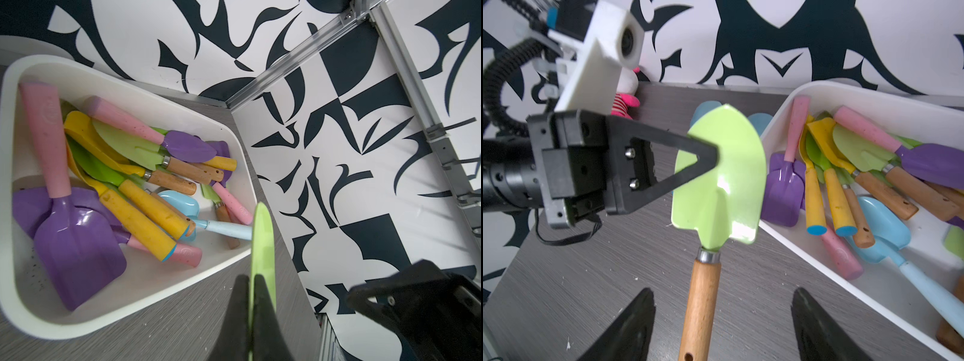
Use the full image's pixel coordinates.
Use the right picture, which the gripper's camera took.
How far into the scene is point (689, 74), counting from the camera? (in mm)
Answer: 576 mm
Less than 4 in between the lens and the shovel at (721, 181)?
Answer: no
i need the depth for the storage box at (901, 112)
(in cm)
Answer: 29.0 cm
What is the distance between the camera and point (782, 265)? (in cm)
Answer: 31.9 cm
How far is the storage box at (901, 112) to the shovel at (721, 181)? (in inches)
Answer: 12.1 in
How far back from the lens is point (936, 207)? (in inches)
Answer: 9.5 in
